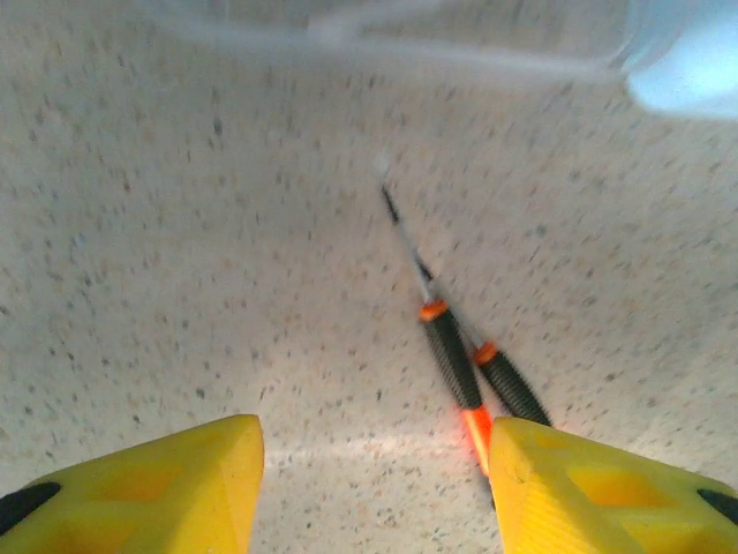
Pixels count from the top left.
How far is the spot at (443, 281) from where the picture was taken? Tell me briefly.
The camera is 7.3 inches from the spot at (443, 281).

How far is the spot at (692, 149) from where the picture was taken? Tell me briefly.
The camera is 7.5 inches from the spot at (692, 149).

How far is the spot at (164, 296) from where the picture was taken? Tell me briefly.
The camera is 6.9 inches from the spot at (164, 296).

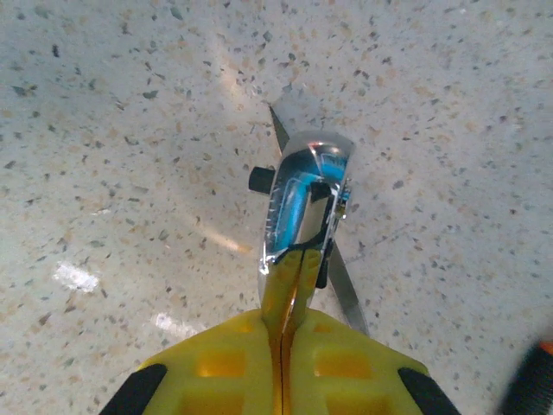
How far is the spot at (492, 353) from where the picture was taken? Tell me briefly.
The camera is 5.8 inches from the spot at (492, 353).

How far is the spot at (195, 260) from where the picture was taken? Tell me briefly.
The camera is 4.6 inches from the spot at (195, 260).

How far is the spot at (154, 346) from where the picture was taken? Tell me briefly.
The camera is 4.7 inches from the spot at (154, 346).

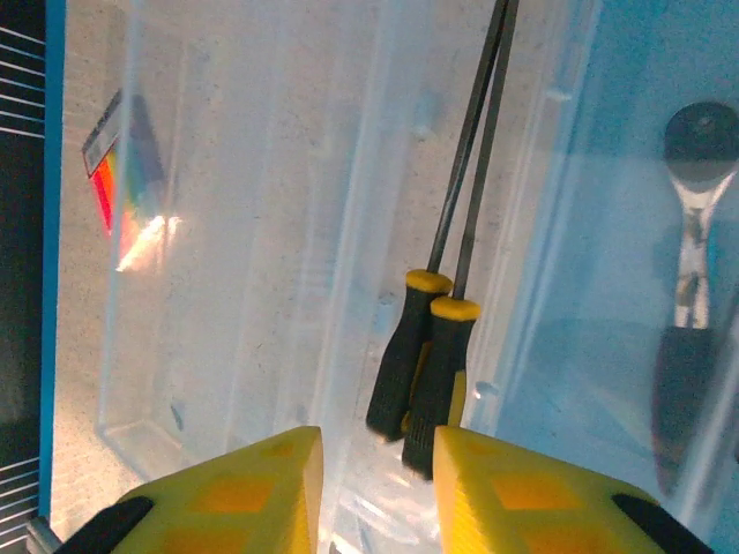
How far is the spot at (596, 242) from where the picture was taken? Tell me briefly.
The camera is 7.7 inches from the spot at (596, 242).

How far is the spot at (422, 441) from where the picture was taken? Tell me briefly.
The camera is 5.7 inches from the spot at (422, 441).

How far is the spot at (613, 112) from where the picture was taken? Tell me briefly.
The camera is 7.4 inches from the spot at (613, 112).

